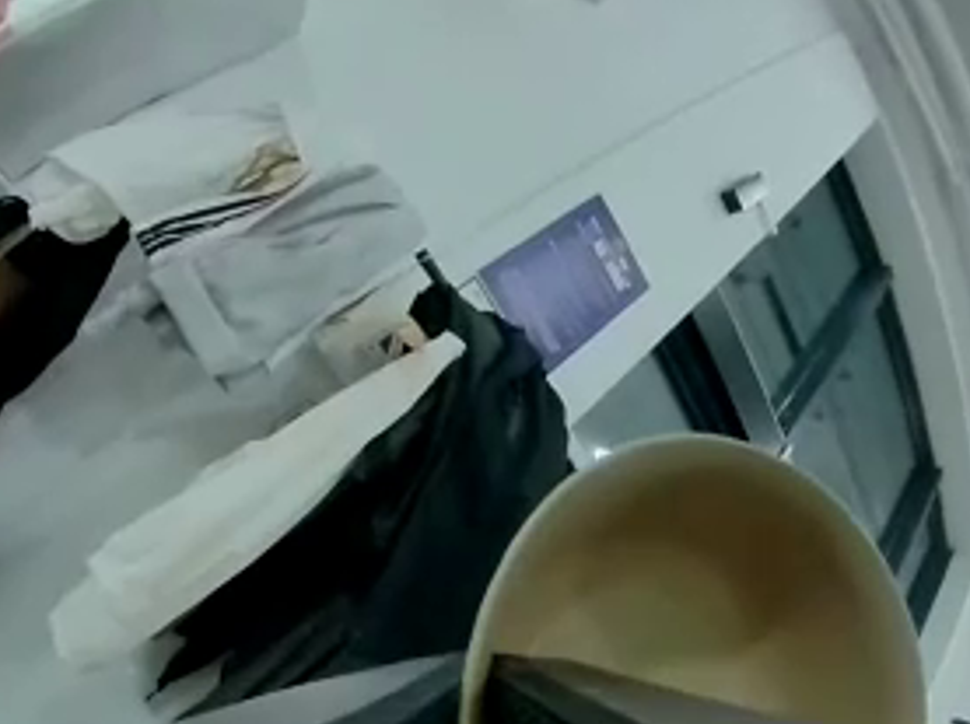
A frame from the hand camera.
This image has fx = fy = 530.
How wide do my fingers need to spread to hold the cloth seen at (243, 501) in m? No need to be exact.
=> 0.11 metres
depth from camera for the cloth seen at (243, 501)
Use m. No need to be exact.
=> 0.59 metres
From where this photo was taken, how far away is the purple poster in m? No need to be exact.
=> 1.28 metres
